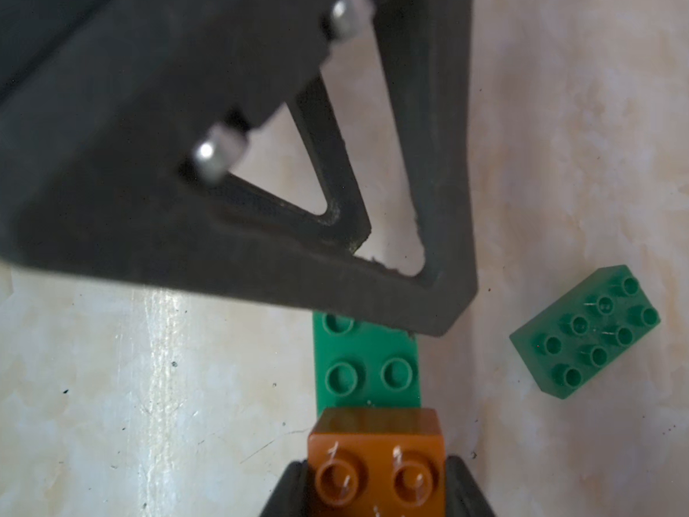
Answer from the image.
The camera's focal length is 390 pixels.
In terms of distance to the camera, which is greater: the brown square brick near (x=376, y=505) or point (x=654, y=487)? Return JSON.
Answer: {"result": "point (x=654, y=487)"}
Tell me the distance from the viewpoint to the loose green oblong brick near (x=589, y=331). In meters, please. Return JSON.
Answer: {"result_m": 0.179}
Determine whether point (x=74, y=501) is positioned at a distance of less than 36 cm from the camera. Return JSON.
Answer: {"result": true}
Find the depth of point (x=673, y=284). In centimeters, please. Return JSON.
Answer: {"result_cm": 20.1}
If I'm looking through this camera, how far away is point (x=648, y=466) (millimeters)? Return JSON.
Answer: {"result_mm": 188}
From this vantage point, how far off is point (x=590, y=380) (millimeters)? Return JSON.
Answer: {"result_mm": 194}
